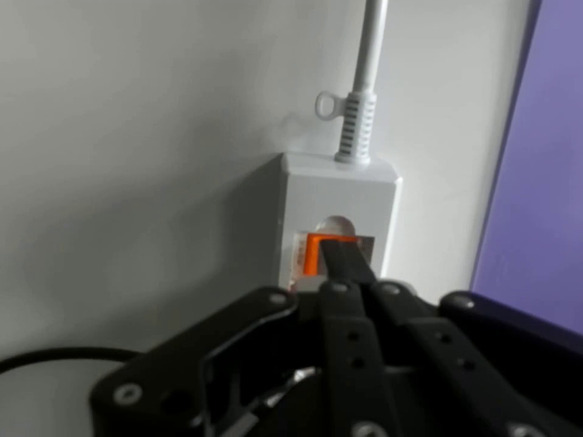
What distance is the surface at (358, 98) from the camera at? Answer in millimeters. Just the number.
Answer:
187
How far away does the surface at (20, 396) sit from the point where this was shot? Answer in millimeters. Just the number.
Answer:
269
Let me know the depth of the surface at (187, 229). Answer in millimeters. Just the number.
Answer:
232
